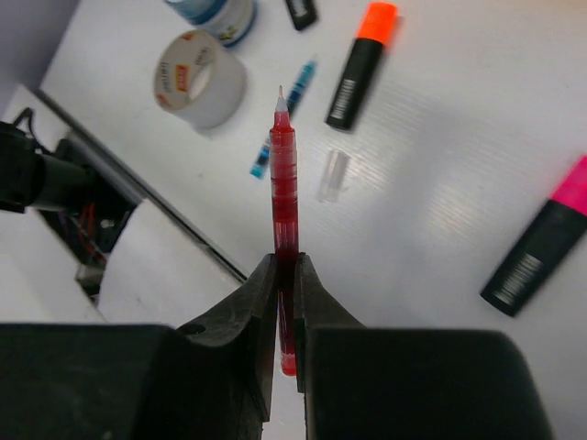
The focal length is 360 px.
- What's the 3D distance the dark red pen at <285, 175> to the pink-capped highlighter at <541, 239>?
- About 0.173m.
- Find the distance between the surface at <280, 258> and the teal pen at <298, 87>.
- About 0.230m.
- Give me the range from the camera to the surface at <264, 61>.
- About 0.355m.
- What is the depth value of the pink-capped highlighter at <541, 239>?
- About 0.212m.
